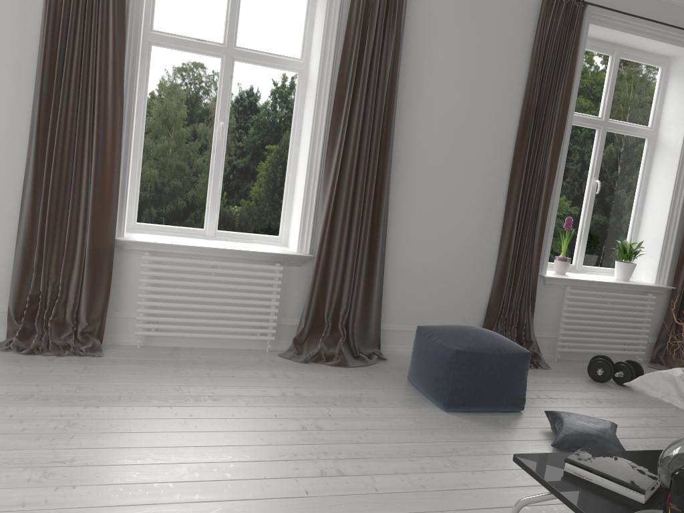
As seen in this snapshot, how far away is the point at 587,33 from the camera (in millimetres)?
4472

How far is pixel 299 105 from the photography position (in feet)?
13.7

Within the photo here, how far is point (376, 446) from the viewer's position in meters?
2.75

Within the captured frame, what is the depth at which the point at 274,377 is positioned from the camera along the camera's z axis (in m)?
3.50

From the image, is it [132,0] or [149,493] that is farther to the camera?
[132,0]

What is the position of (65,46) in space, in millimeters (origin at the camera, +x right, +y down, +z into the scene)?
(-1550, -1179, 3324)

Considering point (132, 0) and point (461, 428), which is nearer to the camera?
point (461, 428)

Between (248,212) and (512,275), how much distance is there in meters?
2.03

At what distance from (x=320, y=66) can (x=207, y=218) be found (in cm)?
129

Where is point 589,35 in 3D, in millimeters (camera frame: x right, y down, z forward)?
(1987, -1778, 4757)

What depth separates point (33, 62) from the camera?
133 inches

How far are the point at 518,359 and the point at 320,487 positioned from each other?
1544 mm

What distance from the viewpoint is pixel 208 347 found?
3.91 meters

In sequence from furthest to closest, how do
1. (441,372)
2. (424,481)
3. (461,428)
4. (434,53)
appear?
(434,53), (441,372), (461,428), (424,481)

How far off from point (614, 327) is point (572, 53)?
2255 millimetres

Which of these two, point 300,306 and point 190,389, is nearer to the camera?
point 190,389

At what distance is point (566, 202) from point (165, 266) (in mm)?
3343

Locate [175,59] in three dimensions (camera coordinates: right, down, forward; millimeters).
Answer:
(-1104, -1308, 3924)

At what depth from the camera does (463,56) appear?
164 inches

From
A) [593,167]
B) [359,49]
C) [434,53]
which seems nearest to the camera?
[359,49]

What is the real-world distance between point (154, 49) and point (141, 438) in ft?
8.37

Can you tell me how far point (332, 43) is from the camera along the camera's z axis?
12.7ft

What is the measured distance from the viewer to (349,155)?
3898 millimetres
